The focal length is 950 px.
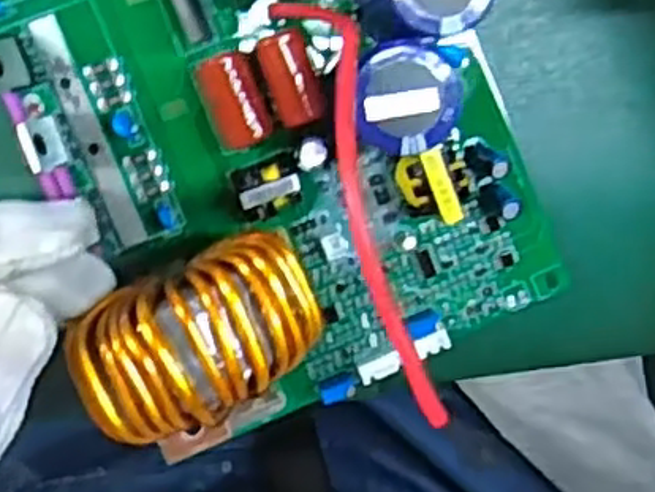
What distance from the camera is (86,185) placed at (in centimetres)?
28.3

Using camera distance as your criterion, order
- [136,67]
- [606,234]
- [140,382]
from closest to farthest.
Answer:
[140,382] → [136,67] → [606,234]

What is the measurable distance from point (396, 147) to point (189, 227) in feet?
0.259

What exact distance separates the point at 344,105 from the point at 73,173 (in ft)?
0.321

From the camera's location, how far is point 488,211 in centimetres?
29.8

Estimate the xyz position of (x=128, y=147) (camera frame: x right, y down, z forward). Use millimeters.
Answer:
(-59, -30, 282)

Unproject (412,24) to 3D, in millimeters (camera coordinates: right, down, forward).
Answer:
(22, -57, 238)

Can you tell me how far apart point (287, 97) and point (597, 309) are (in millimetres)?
137

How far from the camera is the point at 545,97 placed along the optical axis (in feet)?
0.990

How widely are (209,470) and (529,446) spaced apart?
6.26 inches

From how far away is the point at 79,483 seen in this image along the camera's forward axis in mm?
426

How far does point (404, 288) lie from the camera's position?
11.80 inches

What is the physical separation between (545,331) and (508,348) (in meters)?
0.014

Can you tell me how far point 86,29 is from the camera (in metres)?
0.277

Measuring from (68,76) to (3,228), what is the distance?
0.253 feet

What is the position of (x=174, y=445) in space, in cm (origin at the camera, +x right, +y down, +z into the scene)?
(-4.7, 6.0, 29.9)

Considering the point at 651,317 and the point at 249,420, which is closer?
the point at 249,420

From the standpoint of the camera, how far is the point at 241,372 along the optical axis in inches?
9.31

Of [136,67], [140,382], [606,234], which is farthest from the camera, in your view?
[606,234]

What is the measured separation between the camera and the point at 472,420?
454 millimetres

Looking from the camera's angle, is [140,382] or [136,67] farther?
[136,67]

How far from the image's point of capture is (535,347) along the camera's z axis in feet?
1.088
